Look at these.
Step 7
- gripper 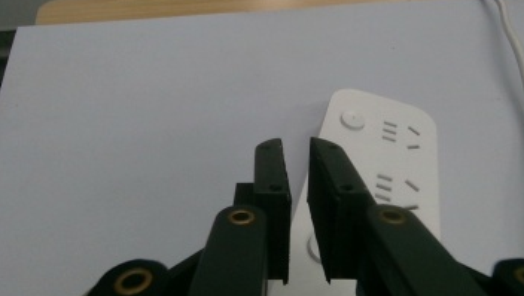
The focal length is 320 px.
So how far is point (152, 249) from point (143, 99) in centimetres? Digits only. 11.5
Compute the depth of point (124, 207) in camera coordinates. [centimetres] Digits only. 17.5
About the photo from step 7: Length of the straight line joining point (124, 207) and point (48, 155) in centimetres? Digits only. 6.3
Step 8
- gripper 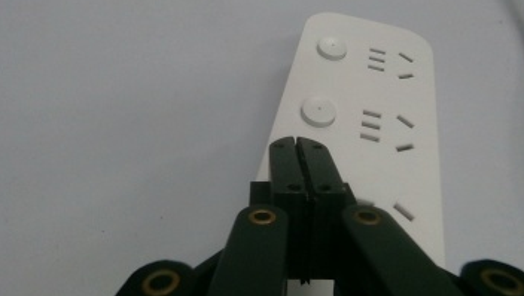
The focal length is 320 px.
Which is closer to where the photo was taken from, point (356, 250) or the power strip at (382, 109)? point (356, 250)
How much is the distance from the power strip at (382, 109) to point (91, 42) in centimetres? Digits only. 16.9
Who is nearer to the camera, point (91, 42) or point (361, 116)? point (361, 116)
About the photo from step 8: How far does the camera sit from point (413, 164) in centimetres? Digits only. 12.3
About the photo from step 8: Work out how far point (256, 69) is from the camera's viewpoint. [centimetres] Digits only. 18.9
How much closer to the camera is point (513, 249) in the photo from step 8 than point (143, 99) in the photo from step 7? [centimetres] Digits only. 9.3
